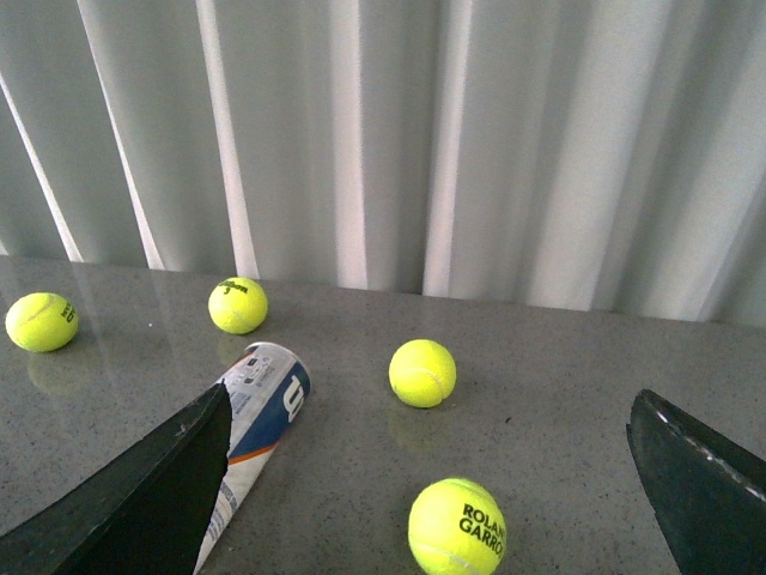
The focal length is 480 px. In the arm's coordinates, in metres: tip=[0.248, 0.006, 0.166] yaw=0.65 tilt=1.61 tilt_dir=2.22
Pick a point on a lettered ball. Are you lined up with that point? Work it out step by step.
Lettered ball: at (457, 527)
Where the gripper would land if lowered straight down: below the image
Gap right in the image ≈ 0.037 m
Gap up in the image ≈ 0.119 m
Image right, in the arm's axes = (cos(yaw), sin(yaw)) = (cos(0.65), sin(0.65)) = (0.796, 0.605)
Image up, in the arm's axes = (-sin(yaw), cos(yaw)) = (-0.605, 0.796)
Move = gap right × image right + gap up × image up = 0.037 × (0.796, 0.605) + 0.119 × (-0.605, 0.796) = (-0.043, 0.117) m
New position = tip + move = (0.248, 0.006) + (-0.043, 0.117) = (0.205, 0.123) m
Distance to move = √((-0.043)² + 0.117²) = 0.125 m
Lined up (within 0.02 m)? 0.125 ≥ 0.02, so no
